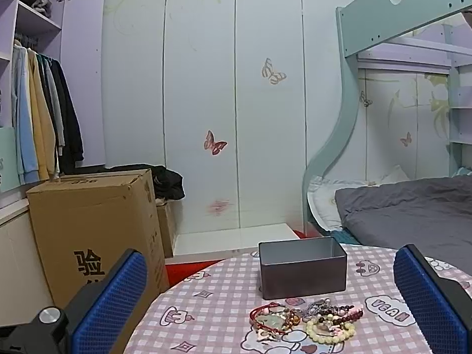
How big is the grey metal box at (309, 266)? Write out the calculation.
Real size ≈ 14.0 cm
Opposite edges: (260, 272), (347, 263)
Size in the image = sqrt((347 - 260)^2 + (272 - 263)^2) = 87 px
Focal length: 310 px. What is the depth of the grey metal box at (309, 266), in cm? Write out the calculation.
Distance from the camera = focal length * real size / size in the image = 310 * 14.0 / 87 = 49.9 cm
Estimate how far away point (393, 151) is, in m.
1.882
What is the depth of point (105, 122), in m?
1.508
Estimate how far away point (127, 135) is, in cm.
154.6
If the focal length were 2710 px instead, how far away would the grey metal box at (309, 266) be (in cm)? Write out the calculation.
Distance from the camera = focal length * real size / size in the image = 2710 * 14.0 / 87 = 436.1 cm
